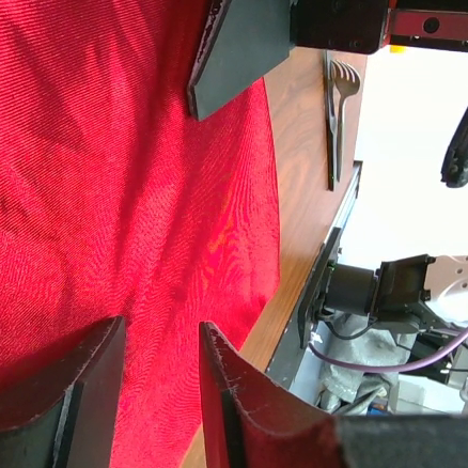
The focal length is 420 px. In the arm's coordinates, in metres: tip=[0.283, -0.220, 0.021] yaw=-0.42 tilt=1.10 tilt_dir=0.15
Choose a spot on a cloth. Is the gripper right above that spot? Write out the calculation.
Cloth: pixel (31, 189)
Spot straight below the gripper: (124, 317)
Error right in the image: about -0.038 m
Error up in the image: about 0.053 m
Image right, in the arm's axes = (cos(yaw), sin(yaw)) = (cos(-0.42), sin(-0.42)) = (0.913, -0.408)
Image up, in the arm's axes = (-sin(yaw), cos(yaw)) = (0.408, 0.913)
Move = error right * image right + error up * image up = -0.038 * (0.913, -0.408) + 0.053 * (0.408, 0.913) = (-0.013, 0.064) m
New position = tip + move = (0.283, -0.220) + (-0.013, 0.064) = (0.270, -0.156) m
Length of the move = sqrt((-0.013)^2 + 0.064^2) = 0.065 m
Lined up (within 0.02 m)? 0.065 >= 0.02, so no
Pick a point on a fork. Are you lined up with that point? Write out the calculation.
Fork: pixel (344, 75)
Spot straight below the gripper: (124, 317)
Error right in the image: about 0.345 m
Error up in the image: about 0.109 m
Image right, in the arm's axes = (cos(yaw), sin(yaw)) = (cos(-0.42), sin(-0.42)) = (0.913, -0.408)
Image up, in the arm's axes = (-sin(yaw), cos(yaw)) = (0.408, 0.913)
Move = error right * image right + error up * image up = 0.345 * (0.913, -0.408) + 0.109 * (0.408, 0.913) = (0.359, -0.041) m
New position = tip + move = (0.283, -0.220) + (0.359, -0.041) = (0.642, -0.261) m
Length of the move = sqrt(0.359^2 + (-0.041)^2) = 0.361 m
Lined up (within 0.02 m)? 0.361 >= 0.02, so no
